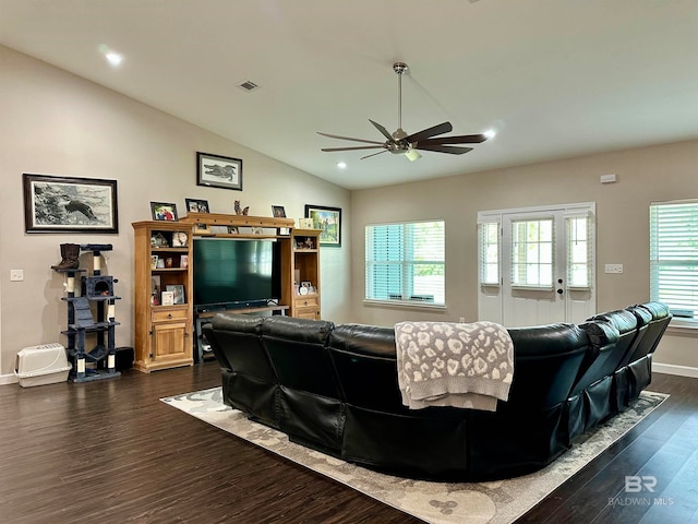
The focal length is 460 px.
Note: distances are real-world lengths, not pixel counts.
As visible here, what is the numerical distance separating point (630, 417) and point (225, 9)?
16.2 feet

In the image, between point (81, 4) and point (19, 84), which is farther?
point (19, 84)

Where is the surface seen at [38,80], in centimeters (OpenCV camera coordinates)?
(-368, -215, 546)

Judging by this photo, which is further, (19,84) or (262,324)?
(19,84)

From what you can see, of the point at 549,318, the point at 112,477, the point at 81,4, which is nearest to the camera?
the point at 112,477

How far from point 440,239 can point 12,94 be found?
20.2ft

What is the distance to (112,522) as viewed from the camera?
2.38 m

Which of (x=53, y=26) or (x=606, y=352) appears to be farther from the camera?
(x=53, y=26)

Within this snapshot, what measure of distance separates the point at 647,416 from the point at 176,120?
657 cm

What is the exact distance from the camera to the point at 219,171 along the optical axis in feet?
23.1

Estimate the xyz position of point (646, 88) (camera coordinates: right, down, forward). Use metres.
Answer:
(2.85, -1.66, 4.42)

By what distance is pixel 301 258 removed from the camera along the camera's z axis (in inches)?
320

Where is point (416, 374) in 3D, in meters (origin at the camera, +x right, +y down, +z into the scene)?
(0.38, 0.64, 2.59)

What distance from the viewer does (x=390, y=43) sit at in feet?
13.6

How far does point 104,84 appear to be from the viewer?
589 centimetres

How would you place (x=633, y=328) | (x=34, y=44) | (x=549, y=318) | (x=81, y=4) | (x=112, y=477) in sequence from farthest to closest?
(x=549, y=318), (x=34, y=44), (x=81, y=4), (x=633, y=328), (x=112, y=477)

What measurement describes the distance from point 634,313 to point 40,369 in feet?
19.5

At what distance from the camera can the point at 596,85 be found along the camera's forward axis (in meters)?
4.45

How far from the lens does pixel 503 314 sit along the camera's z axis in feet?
22.8

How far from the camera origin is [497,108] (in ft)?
16.8

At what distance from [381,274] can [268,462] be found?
230 inches

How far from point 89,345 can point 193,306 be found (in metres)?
1.33

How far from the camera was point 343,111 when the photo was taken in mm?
5664
